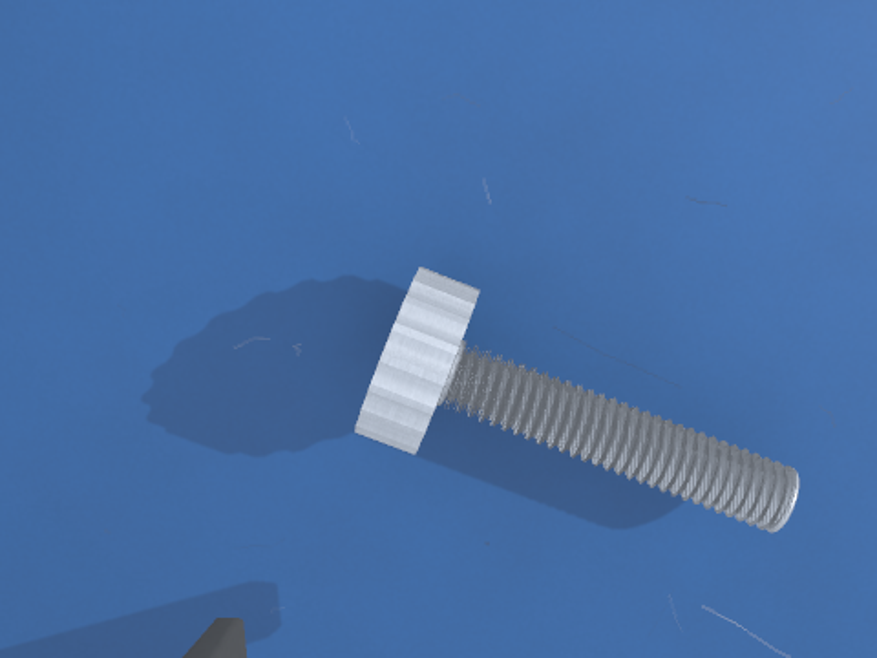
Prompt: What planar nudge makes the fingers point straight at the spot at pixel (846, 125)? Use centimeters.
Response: The in-plane displacement between the gripper axis and the spot at pixel (846, 125) amounts to 4 centimeters to the right and 5 centimeters up.

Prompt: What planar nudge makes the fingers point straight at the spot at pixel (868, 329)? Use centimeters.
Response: The in-plane displacement between the gripper axis and the spot at pixel (868, 329) amounts to 4 centimeters to the right and 2 centimeters up.

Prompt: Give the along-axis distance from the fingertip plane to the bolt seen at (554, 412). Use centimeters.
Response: Along the gripper's pointing direction, the bolt seen at (554, 412) lies ahead of the fingertips by 4 centimeters.

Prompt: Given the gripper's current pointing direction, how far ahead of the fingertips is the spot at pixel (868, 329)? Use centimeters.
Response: Along the gripper's pointing direction, the spot at pixel (868, 329) lies ahead of the fingertips by 5 centimeters.

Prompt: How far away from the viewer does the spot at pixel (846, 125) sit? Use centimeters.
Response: The distance between the lens and the spot at pixel (846, 125) is 15 centimeters.

